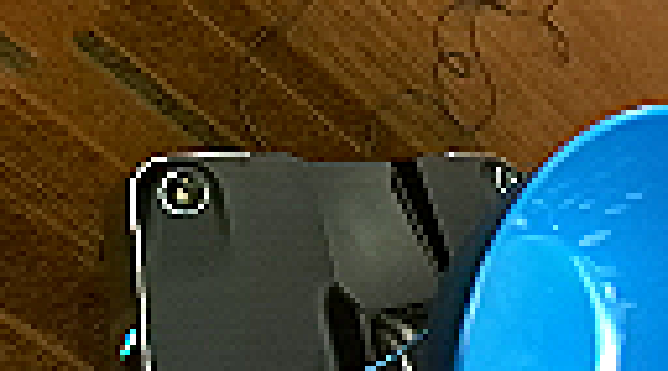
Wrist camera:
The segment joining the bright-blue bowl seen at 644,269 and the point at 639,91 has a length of 187.6 centimetres.
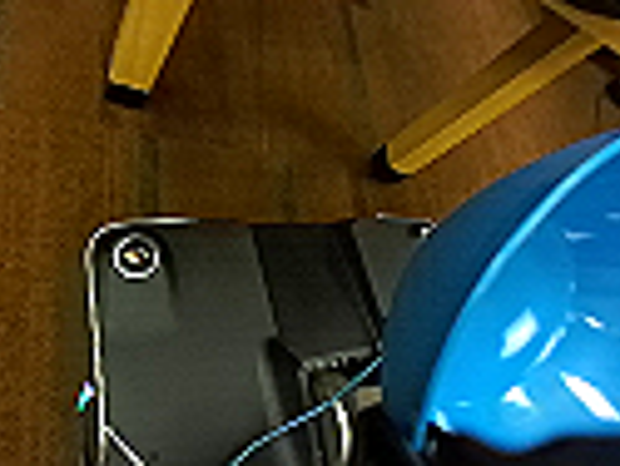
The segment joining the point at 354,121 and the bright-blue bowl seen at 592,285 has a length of 115.6 centimetres.
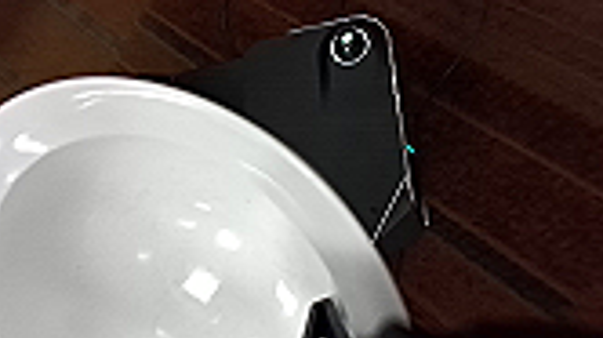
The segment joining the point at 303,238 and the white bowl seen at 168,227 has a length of 7.4 centimetres.
